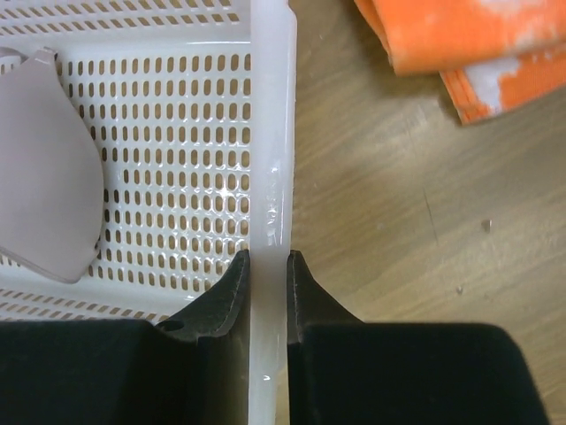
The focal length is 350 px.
(1) Is the distance from the camera to the point at (423, 178) greater than the distance to the point at (54, 350)?
Solution: yes
(2) Find the distance between the point at (223, 333) and the camera.
Solution: 6.5 cm
(3) Estimate the camera's range to the point at (410, 96).
Solution: 22.4 cm
(4) How long would a straight line from the point at (123, 148) to the point at (410, 96) be?
Solution: 20.0 cm
(5) i need the depth for the point at (496, 211)
Solution: 22.1 cm
(6) Please give distance of the point at (423, 178) from the point at (171, 118).
Solution: 17.4 cm
(7) How far off is the point at (123, 148) from whoever took this picture?
Solution: 24.6 cm
(8) Find the distance between the point at (171, 118) and the camera.
Solution: 23.6 cm
